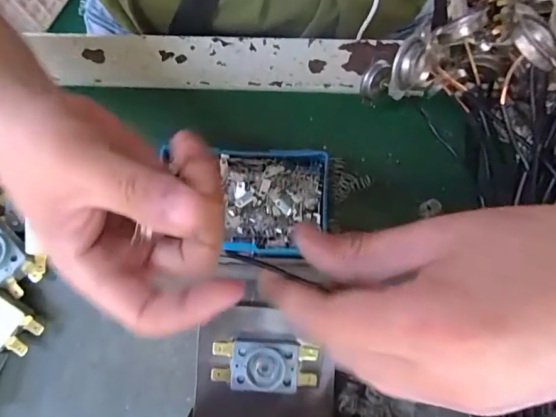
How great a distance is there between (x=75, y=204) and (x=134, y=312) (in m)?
0.05

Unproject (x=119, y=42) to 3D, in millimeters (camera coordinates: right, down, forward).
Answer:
(-120, -125, 331)

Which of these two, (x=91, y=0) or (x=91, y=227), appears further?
(x=91, y=0)

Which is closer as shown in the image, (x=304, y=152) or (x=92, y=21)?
(x=304, y=152)

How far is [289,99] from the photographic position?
0.33 metres

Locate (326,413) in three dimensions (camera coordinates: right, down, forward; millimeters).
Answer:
(28, 119, 246)

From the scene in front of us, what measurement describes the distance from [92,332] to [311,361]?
14.1 centimetres

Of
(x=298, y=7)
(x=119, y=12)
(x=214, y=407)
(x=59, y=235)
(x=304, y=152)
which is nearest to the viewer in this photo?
(x=59, y=235)

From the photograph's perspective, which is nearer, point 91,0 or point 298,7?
point 298,7

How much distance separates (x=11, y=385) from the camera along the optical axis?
26.4cm

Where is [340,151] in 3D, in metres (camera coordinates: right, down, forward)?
(0.045, -0.041, 0.324)

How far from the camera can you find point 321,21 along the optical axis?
349 millimetres

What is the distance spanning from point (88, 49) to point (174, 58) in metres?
0.07

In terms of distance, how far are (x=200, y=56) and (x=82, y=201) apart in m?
0.20

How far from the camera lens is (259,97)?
0.33 meters

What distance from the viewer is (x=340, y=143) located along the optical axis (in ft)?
1.07

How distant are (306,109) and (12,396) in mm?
280

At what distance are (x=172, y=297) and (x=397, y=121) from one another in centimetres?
22.9

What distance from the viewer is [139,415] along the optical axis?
0.874 ft

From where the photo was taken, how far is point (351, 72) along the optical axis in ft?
1.07

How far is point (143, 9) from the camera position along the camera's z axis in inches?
14.48

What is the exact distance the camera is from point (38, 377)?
0.872ft

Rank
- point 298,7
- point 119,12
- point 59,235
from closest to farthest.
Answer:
point 59,235, point 298,7, point 119,12
